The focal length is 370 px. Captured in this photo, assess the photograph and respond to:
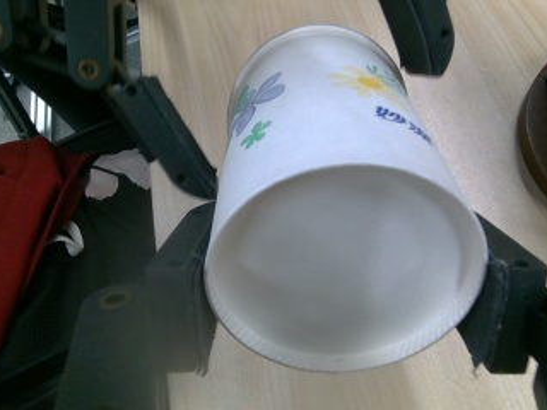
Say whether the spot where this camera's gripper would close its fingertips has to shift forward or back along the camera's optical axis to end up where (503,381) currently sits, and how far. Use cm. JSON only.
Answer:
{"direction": "forward", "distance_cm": 2.8}

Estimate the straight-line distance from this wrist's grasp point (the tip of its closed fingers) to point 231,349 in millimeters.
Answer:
95

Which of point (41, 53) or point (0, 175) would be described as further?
point (0, 175)

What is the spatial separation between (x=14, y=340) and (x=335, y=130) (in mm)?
253

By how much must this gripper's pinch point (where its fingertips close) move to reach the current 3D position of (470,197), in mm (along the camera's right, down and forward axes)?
(76, -10, 54)

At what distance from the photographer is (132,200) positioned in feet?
1.030

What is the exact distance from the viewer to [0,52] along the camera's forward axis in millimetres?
95

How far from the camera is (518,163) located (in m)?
0.165

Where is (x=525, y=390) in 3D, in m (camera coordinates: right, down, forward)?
(0.097, 0.072, 0.137)

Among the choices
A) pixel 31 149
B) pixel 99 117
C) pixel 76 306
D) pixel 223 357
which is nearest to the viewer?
pixel 223 357

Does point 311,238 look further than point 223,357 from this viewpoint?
No

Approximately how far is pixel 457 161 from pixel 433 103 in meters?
0.035

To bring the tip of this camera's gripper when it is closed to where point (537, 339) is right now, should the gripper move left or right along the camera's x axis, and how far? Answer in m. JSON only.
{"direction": "right", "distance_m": 0.033}

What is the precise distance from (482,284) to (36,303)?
0.848 feet

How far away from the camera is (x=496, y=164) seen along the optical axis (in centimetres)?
16.7

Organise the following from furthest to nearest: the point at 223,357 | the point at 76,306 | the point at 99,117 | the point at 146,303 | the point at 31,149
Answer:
the point at 99,117, the point at 31,149, the point at 76,306, the point at 223,357, the point at 146,303

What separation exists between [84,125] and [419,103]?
44.1 centimetres

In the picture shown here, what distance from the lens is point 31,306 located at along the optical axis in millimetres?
239

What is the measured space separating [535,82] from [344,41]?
12.8 centimetres

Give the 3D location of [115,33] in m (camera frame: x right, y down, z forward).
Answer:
(-0.040, -0.044, 0.097)

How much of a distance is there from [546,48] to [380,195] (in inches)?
7.39

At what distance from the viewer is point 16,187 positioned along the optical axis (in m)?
0.269

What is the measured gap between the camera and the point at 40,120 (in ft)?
3.935

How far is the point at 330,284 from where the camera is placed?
0.067 m

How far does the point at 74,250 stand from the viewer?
266 millimetres

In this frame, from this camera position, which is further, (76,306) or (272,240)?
(76,306)

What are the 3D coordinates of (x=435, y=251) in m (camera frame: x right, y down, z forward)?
(0.029, 0.008, 0.065)
